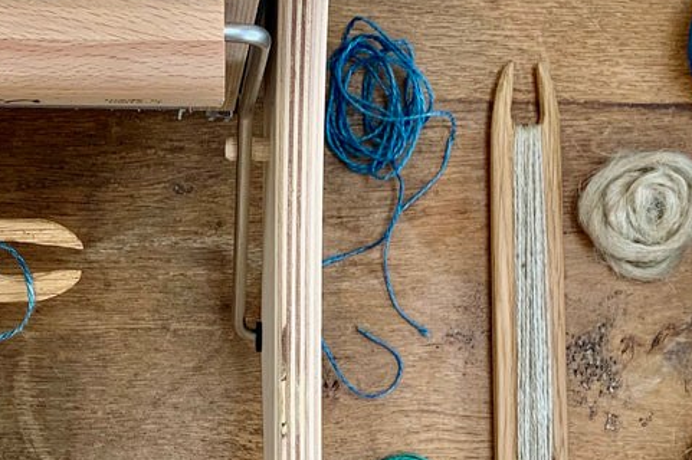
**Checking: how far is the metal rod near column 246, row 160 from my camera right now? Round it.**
around 23 in

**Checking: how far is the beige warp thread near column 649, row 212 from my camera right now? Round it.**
around 26 in

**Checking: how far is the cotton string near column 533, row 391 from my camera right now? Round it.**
around 26 in

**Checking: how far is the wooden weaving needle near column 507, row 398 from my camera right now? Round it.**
around 26 in

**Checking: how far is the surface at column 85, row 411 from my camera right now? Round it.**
around 26 in

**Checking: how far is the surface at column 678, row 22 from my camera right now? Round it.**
around 27 in

